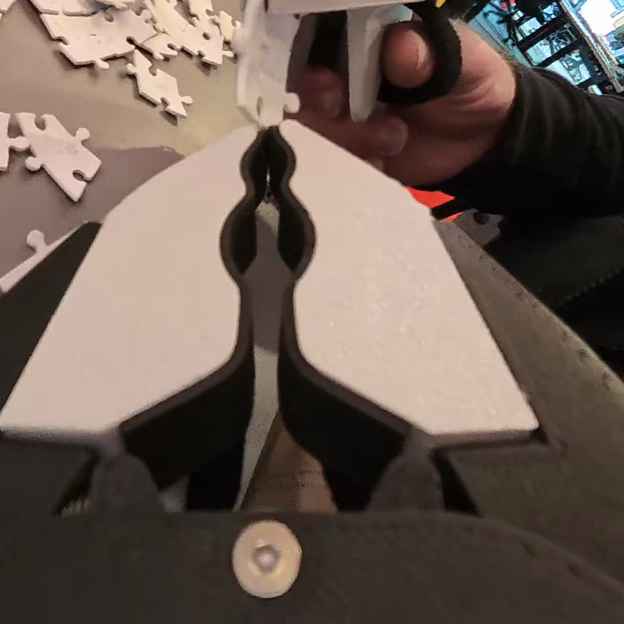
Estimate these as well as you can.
Q: Tell me how far into the scene point (536, 459) sits, measured from the camera. In mm, please. Format: JSON
A: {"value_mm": 68}
Q: Need depth of point (317, 465) from the camera. In mm, please. Format: JSON
A: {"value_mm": 297}
Q: Find out if point (412, 96) is farther than 100 mm from the camera
Format: JSON
A: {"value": true}
Q: Distance from camera: which is greater, point (272, 155) or point (309, 60)? Format: JSON
A: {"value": "point (309, 60)"}
Q: is point (5, 532) nearer to camera compared to point (113, 81)
Format: JSON
A: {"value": true}
